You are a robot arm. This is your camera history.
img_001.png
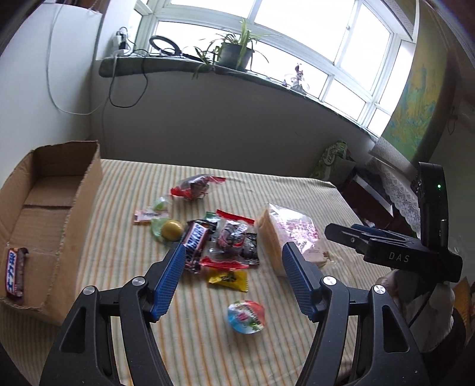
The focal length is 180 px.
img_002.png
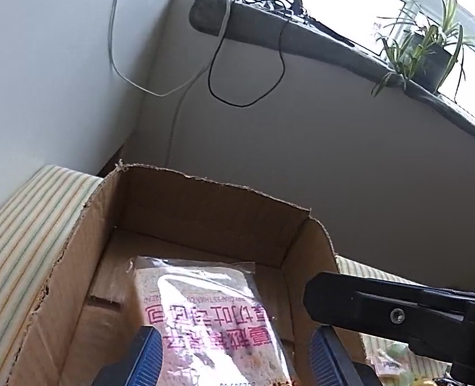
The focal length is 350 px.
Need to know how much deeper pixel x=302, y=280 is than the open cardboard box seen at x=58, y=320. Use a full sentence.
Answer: Pixel x=302, y=280 sits deeper in the scene than the open cardboard box seen at x=58, y=320, by 10.9 cm.
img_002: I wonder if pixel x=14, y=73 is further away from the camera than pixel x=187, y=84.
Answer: no
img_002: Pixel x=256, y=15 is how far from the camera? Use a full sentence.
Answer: Pixel x=256, y=15 appears at a camera distance of 59.0 cm.
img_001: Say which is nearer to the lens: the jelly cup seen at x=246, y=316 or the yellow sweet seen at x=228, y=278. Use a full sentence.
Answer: Comparing how far the jelly cup seen at x=246, y=316 and the yellow sweet seen at x=228, y=278 are from the camera, the nearer is the jelly cup.
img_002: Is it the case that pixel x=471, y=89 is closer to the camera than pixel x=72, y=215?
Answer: no
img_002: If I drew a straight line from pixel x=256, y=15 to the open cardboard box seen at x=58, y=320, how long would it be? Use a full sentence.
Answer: A string stretched from pixel x=256, y=15 to the open cardboard box seen at x=58, y=320 would measure 60.4 cm.
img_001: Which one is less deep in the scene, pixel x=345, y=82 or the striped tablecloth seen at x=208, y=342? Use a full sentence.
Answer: The nearer to the camera, of pixel x=345, y=82 and the striped tablecloth seen at x=208, y=342, is the striped tablecloth seen at x=208, y=342.
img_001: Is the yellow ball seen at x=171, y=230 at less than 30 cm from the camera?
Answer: yes
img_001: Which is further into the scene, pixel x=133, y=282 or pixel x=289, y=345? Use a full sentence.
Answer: From the camera's viewpoint, the farther of pixel x=133, y=282 and pixel x=289, y=345 is pixel x=289, y=345.
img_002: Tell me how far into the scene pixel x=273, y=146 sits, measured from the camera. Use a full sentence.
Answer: The range from the camera to pixel x=273, y=146 is 70.7 cm.
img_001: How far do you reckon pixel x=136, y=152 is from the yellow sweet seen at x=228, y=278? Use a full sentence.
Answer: A string stretched from pixel x=136, y=152 to the yellow sweet seen at x=228, y=278 would measure 67.6 cm.
